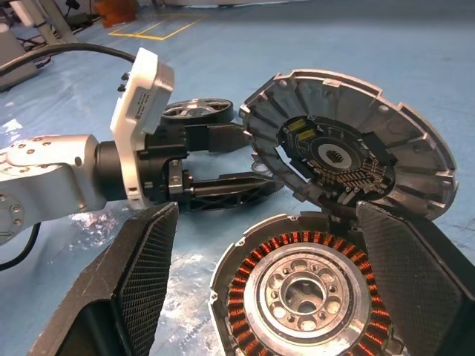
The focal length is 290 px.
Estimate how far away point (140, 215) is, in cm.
8.6
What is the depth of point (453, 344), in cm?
6.1
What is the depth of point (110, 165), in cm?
22.2
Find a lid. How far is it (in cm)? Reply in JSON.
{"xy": [344, 146], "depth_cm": 12.3}
